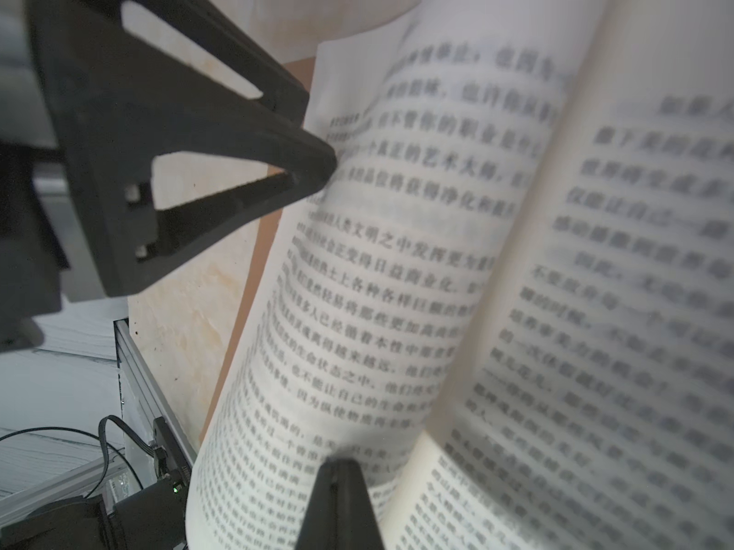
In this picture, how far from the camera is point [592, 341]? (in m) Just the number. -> 0.076
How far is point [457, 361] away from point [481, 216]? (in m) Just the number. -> 0.042
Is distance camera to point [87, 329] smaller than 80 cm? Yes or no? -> Yes
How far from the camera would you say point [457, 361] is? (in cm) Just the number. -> 9.7
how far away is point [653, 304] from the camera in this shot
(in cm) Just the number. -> 7.0
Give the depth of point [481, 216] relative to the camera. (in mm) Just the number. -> 80
